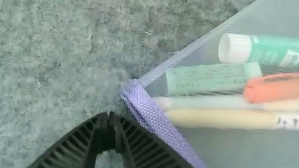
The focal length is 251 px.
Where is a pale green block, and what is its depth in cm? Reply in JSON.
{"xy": [207, 80], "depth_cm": 15.4}
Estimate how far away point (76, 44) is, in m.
0.161
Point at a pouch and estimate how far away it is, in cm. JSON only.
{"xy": [142, 106], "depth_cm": 13.5}
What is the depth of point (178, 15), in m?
0.173
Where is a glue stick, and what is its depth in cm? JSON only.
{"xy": [265, 50], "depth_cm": 15.7}
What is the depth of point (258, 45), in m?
0.158
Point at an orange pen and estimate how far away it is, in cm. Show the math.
Pixel: (274, 88)
Edges: (271, 75), (275, 101)
Apparent span = √((275 − 271)² + (101 − 75)²) = 26 px
Physical span ≈ 1.6 cm
Distance = focal length × physical span ÷ apparent span = 251 × 1.6 ÷ 26 = 15.4 cm
